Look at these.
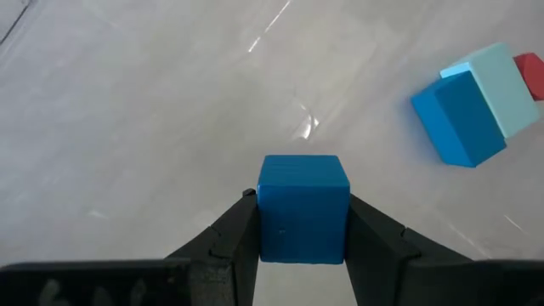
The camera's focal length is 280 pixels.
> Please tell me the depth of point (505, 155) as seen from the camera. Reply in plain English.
The camera is 22.4 cm from point (505, 155).
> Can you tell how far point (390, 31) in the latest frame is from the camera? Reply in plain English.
20.9 cm or so.
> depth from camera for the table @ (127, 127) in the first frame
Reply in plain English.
About 20.2 cm from the camera.
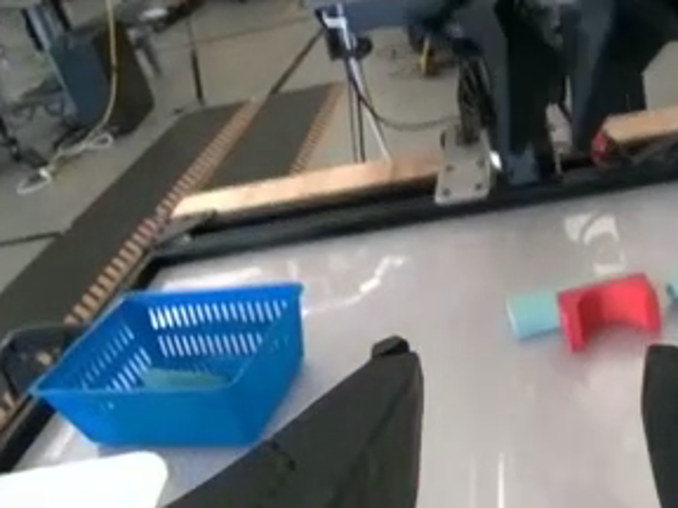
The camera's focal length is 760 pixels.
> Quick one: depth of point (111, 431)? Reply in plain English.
53.2 cm from the camera.
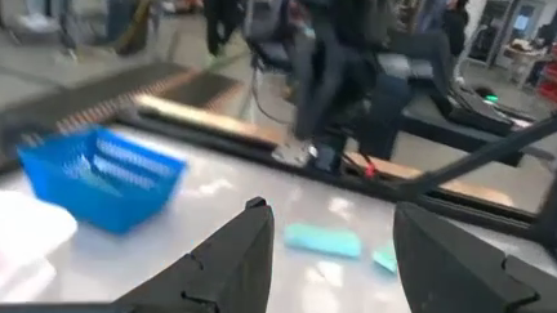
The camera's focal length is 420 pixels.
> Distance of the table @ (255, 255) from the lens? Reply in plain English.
It's 8.0 cm away.
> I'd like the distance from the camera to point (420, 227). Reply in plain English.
It's 8.7 cm away.
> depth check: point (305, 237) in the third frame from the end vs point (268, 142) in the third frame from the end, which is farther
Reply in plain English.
It would be point (268, 142) in the third frame from the end.
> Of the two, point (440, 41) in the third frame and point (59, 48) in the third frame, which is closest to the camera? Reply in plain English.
Point (440, 41) in the third frame is in front.
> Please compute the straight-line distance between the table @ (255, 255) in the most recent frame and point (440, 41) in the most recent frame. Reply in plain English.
Straight line: 29.7 cm.
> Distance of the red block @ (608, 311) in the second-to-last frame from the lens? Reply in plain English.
I'd say 48.7 cm.
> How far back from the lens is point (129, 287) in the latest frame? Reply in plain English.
Approximately 39.9 cm.
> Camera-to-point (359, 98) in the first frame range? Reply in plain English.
Maybe 21.2 cm.
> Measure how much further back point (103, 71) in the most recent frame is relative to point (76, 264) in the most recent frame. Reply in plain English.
Approximately 312.9 cm.
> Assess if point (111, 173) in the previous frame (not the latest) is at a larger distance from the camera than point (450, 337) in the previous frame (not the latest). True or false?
true
